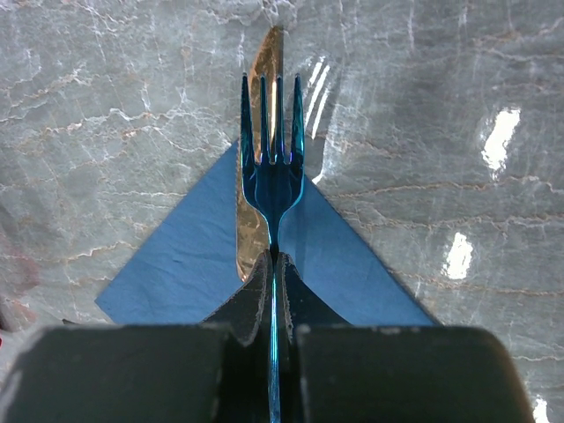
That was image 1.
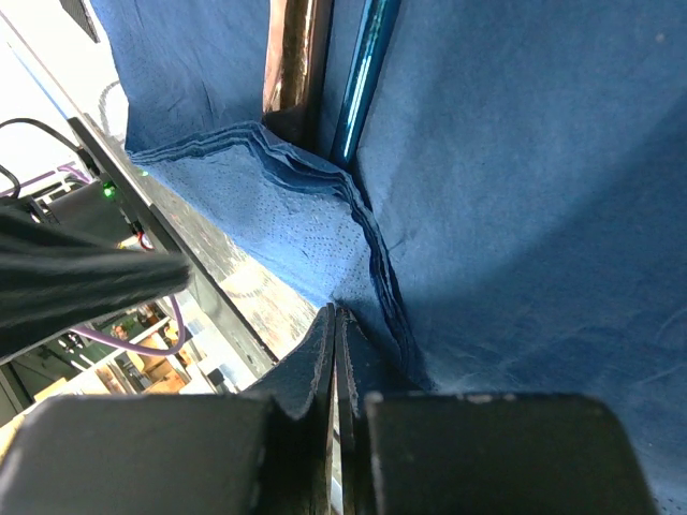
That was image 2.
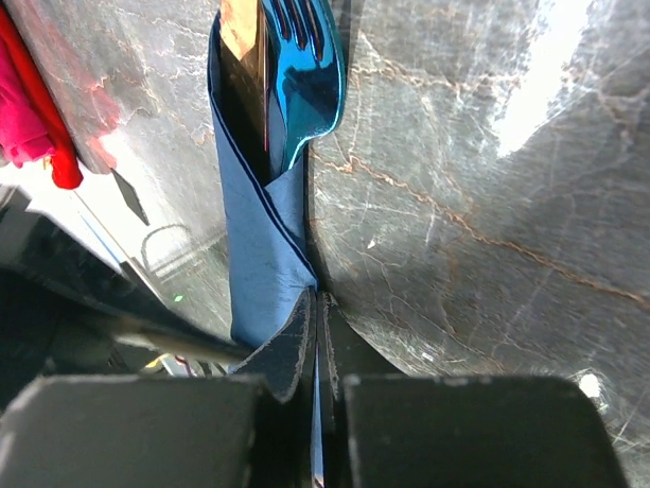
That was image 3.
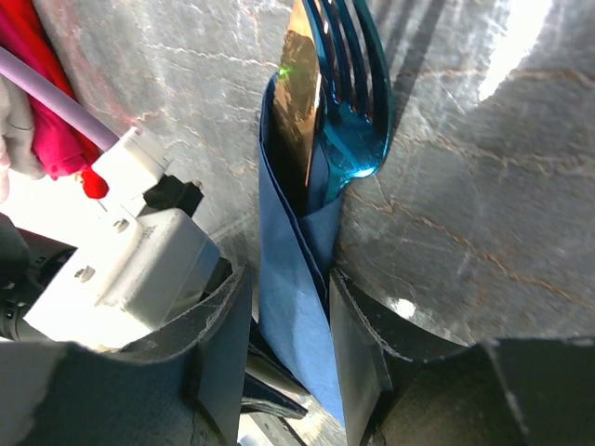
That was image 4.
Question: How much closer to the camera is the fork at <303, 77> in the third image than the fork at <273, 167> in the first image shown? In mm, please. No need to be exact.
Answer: 34 millimetres

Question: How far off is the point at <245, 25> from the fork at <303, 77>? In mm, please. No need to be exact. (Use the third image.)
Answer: about 22 millimetres

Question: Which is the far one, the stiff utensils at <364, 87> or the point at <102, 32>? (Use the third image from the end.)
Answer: the point at <102, 32>

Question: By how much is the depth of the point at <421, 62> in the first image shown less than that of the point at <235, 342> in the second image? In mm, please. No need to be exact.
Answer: 284 millimetres

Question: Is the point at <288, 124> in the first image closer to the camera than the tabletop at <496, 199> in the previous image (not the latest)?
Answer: no

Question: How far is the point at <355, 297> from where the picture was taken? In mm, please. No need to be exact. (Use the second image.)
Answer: about 125 millimetres

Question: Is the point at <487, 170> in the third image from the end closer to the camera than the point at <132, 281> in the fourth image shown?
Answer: yes

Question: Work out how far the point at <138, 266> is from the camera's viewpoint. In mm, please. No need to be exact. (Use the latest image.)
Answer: about 110 millimetres

